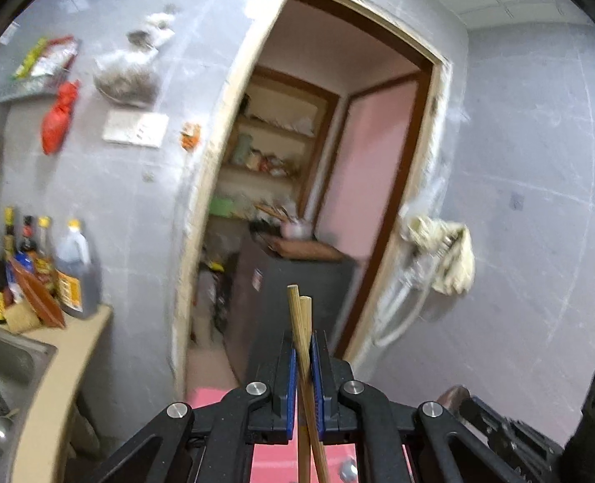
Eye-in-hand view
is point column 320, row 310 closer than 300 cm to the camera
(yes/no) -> yes
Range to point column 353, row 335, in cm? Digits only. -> 102.6
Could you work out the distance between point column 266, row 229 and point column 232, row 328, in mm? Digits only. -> 758
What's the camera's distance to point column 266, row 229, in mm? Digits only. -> 1902
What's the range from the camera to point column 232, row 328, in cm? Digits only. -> 155.4
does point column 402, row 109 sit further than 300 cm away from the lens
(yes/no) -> no
